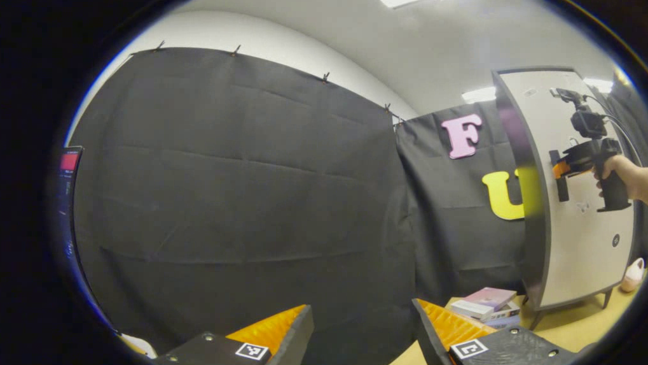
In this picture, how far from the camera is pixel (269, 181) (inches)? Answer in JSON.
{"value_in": 30.0}
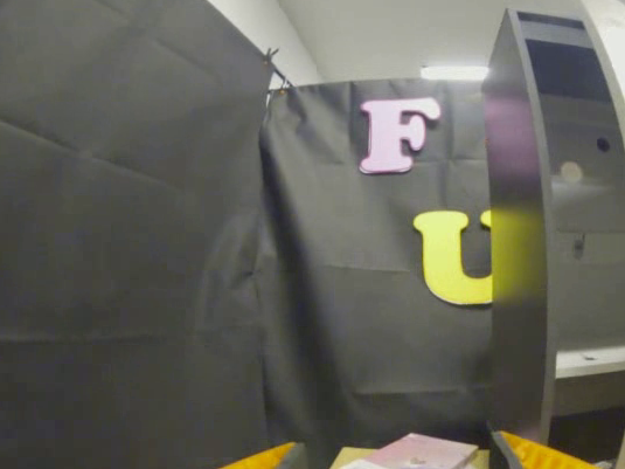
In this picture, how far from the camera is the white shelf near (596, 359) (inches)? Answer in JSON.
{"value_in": 15.4}
